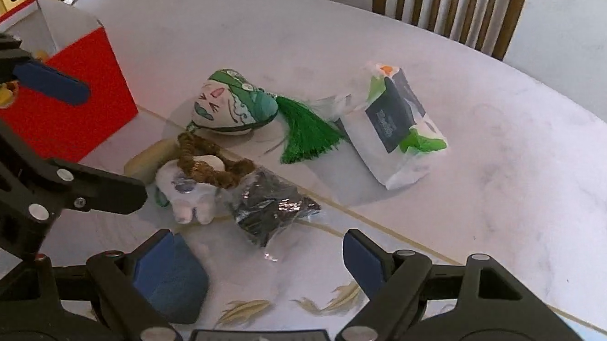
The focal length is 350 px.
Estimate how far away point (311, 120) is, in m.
0.30
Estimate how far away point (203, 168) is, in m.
0.24
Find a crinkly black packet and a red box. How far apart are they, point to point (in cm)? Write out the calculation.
Crinkly black packet: at (270, 207), depth ≈ 22.1 cm
Red box: at (96, 69), depth ≈ 27.2 cm
Offset in the image plane ≈ 18.5 cm
Depth offset = 27.2 − 22.1 = 5.1 cm
Distance = √(offset in the image plane² + depth offset²) = √(18.5² + 5.1²) = 19.2 cm
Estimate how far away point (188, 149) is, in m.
0.25
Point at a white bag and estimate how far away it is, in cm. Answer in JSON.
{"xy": [394, 126], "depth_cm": 24.4}
